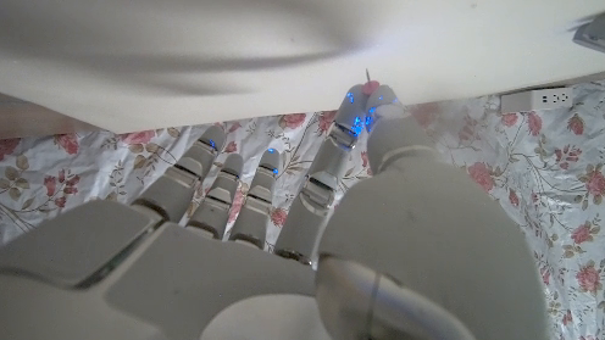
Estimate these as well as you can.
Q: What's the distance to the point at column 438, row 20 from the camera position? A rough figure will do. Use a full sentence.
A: From the lens, the point at column 438, row 20 is about 12 centimeters away.
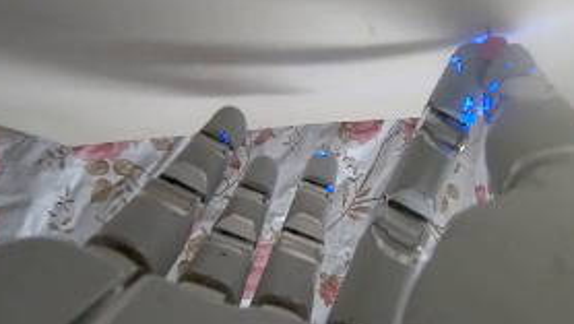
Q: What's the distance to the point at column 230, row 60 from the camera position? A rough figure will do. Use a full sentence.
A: From the lens, the point at column 230, row 60 is about 15 centimeters away.
